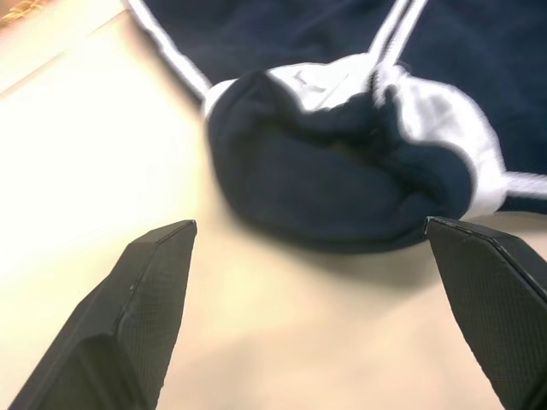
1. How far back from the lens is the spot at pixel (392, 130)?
~0.148 meters
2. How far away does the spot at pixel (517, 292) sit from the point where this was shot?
~0.063 meters
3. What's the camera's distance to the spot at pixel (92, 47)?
~0.240 meters
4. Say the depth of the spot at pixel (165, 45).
~0.216 meters
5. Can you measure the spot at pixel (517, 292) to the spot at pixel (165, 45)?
~0.227 meters
